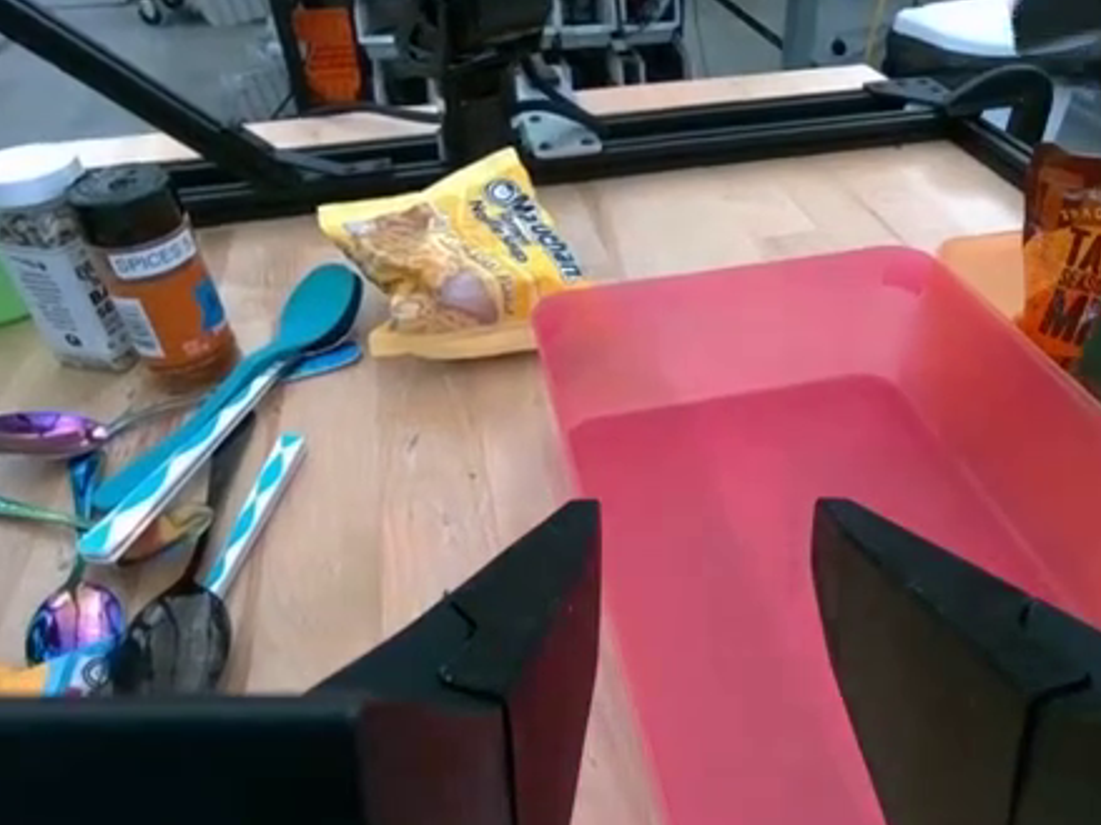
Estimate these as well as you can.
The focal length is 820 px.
If the orange jar were shoved to the left across the picture, would it head toward the edge or the middle?
Answer: The edge.
To turn away from the orange jar, should the wrist camera pan left or right?
Answer: Right.
